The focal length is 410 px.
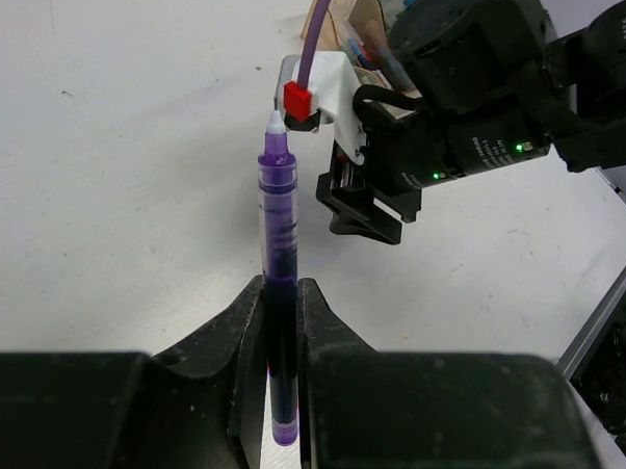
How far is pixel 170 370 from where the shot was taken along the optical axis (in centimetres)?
4.0

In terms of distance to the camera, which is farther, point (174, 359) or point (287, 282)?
point (287, 282)

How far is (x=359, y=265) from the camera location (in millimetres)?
427

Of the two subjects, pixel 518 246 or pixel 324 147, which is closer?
pixel 324 147

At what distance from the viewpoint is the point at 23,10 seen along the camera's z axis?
0.40 meters

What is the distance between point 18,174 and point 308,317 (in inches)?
14.08

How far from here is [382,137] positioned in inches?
12.01

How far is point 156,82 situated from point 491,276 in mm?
433

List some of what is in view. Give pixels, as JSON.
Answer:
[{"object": "red block", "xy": [297, 98]}]

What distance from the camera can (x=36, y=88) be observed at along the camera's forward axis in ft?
1.24

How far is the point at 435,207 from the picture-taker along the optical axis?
494mm

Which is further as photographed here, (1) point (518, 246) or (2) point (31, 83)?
(1) point (518, 246)

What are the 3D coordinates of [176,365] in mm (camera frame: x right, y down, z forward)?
(-24, 23, 69)

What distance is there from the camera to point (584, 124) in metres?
0.21

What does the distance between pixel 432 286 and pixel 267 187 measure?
383mm

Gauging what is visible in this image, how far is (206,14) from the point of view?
19.05 inches

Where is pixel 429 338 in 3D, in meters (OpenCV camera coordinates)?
(0.121, 0.108, 0.425)

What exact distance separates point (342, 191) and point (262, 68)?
258 mm
